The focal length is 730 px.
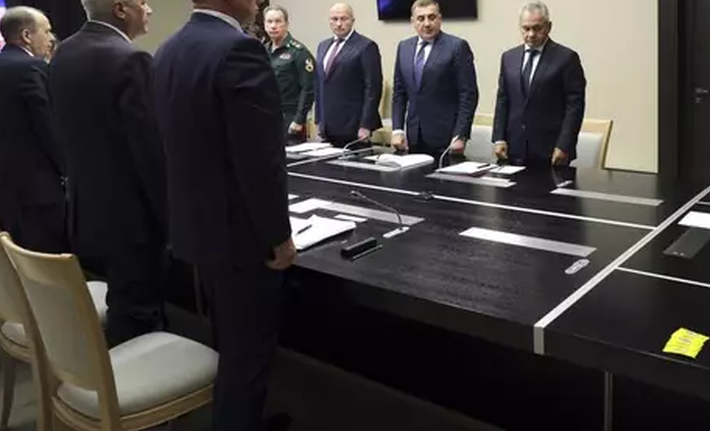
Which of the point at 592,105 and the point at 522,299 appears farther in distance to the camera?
the point at 592,105

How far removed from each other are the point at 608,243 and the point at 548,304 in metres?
0.54

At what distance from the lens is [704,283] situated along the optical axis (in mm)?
1768

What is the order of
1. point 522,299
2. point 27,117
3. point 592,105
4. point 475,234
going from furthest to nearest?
1. point 592,105
2. point 27,117
3. point 475,234
4. point 522,299

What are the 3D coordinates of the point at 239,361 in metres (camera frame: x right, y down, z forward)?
(-0.31, 0.40, 2.02)

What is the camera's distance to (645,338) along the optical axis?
58.8 inches

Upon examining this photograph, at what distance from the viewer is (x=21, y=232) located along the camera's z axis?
3.07 metres

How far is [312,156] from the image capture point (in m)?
3.88

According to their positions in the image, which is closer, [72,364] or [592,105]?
[72,364]

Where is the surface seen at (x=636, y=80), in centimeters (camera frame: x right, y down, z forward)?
(214, -103, 536)

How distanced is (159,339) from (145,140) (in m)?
0.62

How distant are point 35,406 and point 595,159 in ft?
9.08

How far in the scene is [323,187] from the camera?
10.1 feet

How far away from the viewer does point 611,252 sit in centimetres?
205

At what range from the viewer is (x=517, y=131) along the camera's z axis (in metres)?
3.75

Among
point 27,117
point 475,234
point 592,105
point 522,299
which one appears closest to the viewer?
point 522,299

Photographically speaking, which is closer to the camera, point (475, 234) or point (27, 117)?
point (475, 234)

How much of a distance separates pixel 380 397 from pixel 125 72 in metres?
1.45

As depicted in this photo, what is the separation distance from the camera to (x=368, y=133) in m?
4.41

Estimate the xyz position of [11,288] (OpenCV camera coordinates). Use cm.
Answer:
(-102, 22, 227)

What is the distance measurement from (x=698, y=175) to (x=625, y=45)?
1115 millimetres

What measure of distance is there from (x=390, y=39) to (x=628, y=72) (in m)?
2.33

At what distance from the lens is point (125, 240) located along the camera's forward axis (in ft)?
7.96
